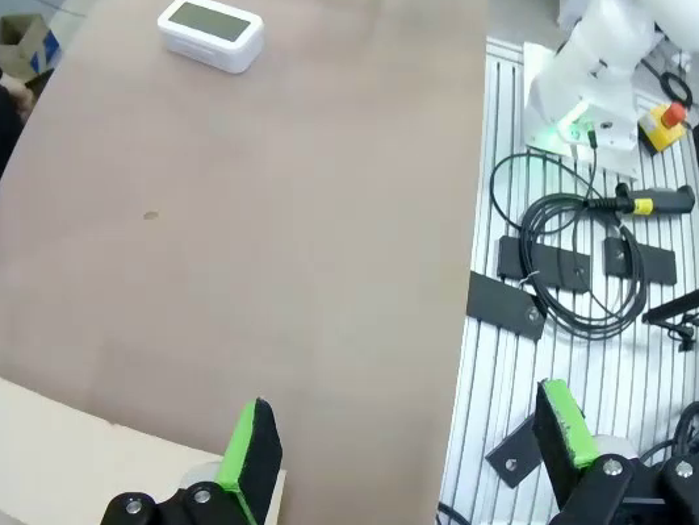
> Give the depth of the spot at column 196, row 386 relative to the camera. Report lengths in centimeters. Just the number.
45.0
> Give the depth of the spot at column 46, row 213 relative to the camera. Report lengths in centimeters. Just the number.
48.9
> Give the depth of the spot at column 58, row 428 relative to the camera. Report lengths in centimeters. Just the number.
32.0
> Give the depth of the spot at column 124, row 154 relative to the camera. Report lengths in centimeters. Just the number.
52.0
